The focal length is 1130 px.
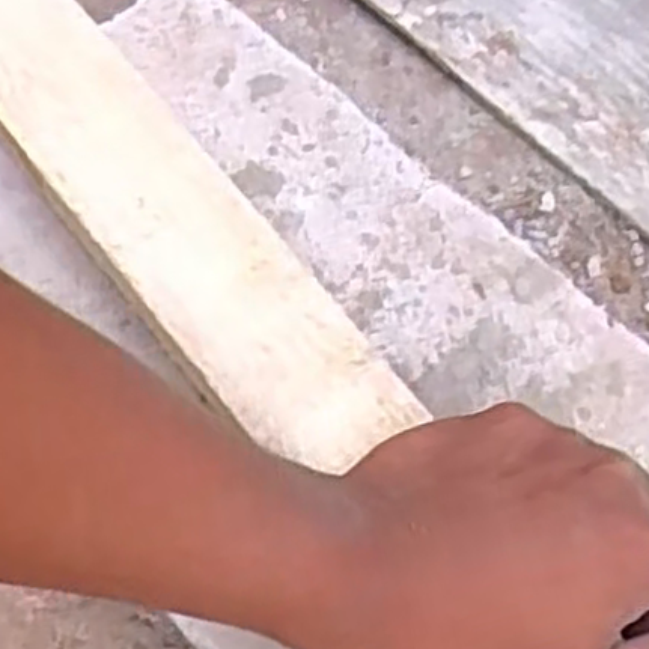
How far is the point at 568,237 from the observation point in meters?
0.54

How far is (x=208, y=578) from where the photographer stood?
276mm

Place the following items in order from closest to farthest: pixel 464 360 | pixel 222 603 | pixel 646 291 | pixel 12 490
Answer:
pixel 12 490 → pixel 222 603 → pixel 464 360 → pixel 646 291

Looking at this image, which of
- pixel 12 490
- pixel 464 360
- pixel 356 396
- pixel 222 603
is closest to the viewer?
pixel 12 490

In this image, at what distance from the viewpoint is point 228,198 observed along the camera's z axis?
0.42 m

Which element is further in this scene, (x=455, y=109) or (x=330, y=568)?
(x=455, y=109)

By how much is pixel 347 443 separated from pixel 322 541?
89 mm

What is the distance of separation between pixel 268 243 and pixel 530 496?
13.7 centimetres

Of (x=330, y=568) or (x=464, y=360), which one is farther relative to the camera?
(x=464, y=360)

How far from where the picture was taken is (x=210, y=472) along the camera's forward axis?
27.3 cm

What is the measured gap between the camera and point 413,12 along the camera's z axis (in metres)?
0.58

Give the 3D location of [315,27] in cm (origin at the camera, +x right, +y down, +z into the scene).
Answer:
(-0.5, -15.7, 59.9)

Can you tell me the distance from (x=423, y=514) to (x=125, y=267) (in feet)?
0.48

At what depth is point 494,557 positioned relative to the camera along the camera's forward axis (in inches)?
12.93

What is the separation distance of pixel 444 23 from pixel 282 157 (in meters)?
0.16

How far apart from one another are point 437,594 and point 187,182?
186 millimetres

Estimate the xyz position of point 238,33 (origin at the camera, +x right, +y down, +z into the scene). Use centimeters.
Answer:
(-3.8, -12.8, 49.8)

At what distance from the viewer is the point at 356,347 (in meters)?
0.40

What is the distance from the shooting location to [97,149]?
43.0cm

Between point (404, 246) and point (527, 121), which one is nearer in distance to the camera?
point (404, 246)

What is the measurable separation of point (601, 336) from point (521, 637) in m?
0.15

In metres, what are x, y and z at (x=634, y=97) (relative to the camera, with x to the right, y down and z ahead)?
(0.152, -0.112, 0.557)

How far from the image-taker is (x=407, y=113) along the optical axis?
573mm
